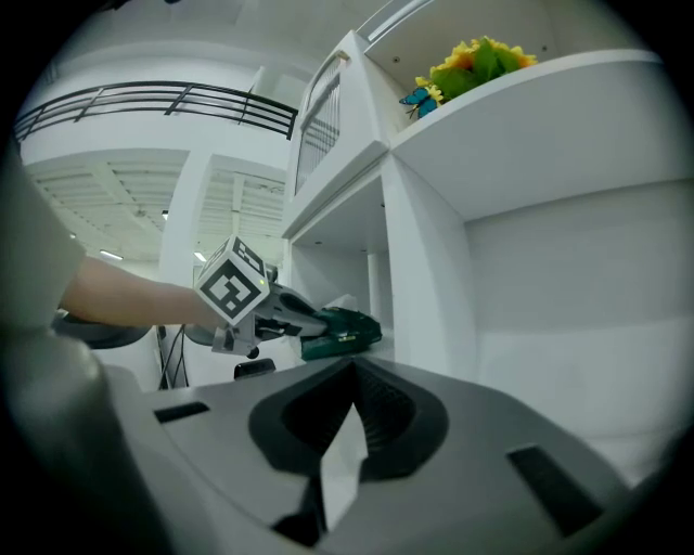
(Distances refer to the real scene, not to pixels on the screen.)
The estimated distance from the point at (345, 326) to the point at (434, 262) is 18.1 centimetres.
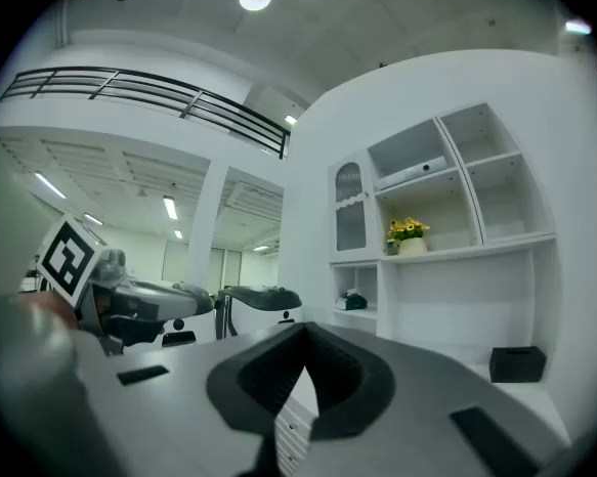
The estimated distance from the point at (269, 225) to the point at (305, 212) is 237.6 centimetres.
